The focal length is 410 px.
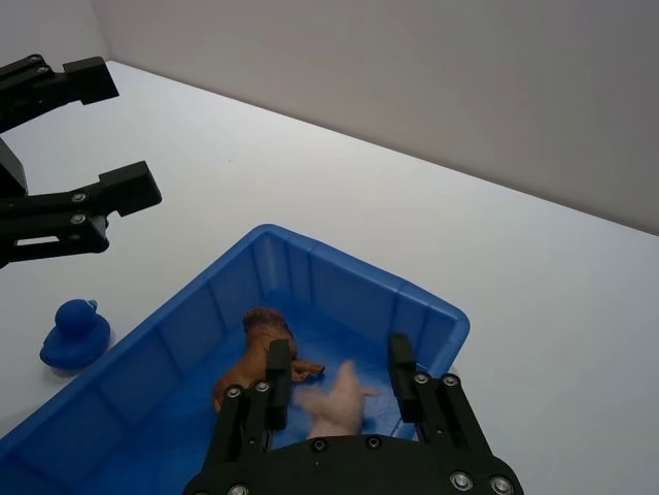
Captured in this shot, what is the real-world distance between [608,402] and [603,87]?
27.2 centimetres

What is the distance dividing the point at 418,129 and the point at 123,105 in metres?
0.46

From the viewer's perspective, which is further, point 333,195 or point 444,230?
point 333,195

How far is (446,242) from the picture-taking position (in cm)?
40.9

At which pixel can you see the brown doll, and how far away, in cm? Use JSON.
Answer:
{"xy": [258, 356], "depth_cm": 28.3}

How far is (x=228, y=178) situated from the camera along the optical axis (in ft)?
1.62

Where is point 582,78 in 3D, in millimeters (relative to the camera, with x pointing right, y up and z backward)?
(234, 156, -371)

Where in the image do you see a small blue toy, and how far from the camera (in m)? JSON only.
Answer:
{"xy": [75, 332], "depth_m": 0.306}

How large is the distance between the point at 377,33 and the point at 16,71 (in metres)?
0.38

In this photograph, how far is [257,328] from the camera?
295mm

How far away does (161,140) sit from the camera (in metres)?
0.56

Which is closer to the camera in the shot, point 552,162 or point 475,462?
point 475,462

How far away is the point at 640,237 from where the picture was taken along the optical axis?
15.93 inches

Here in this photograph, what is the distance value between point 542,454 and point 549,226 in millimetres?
238

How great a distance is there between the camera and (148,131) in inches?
22.64

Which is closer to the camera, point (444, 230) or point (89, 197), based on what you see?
point (89, 197)

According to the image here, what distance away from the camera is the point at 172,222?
1.455 ft

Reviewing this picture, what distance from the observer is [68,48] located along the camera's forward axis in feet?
2.31

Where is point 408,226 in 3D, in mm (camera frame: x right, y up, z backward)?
(84, 23, -427)
